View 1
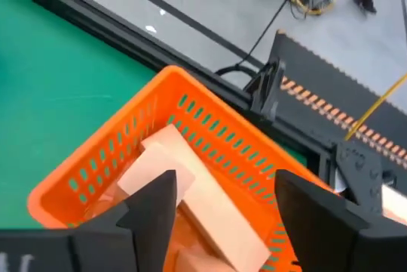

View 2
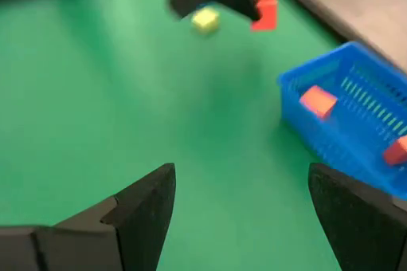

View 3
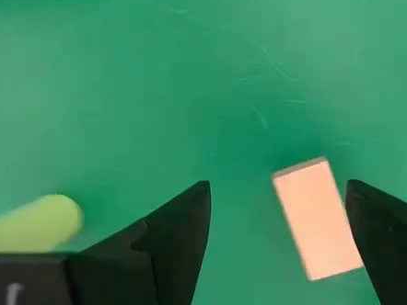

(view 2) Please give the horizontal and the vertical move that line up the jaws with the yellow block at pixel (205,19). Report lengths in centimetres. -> 2.8 cm to the left, then 7.3 cm up
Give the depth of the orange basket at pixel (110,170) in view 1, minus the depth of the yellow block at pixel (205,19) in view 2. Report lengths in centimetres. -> -23.4 cm
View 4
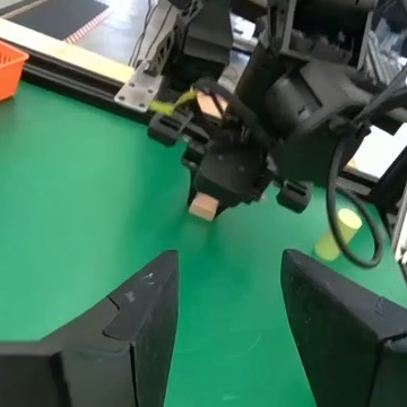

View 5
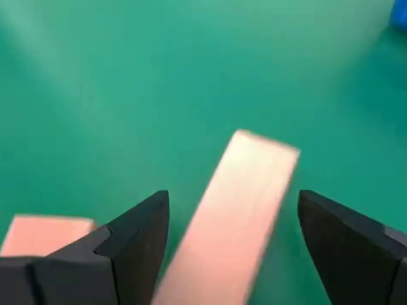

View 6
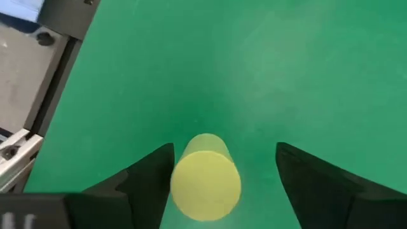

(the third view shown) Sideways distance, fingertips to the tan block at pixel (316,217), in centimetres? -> 2.6 cm to the right
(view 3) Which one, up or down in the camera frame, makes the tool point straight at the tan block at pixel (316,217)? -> Down
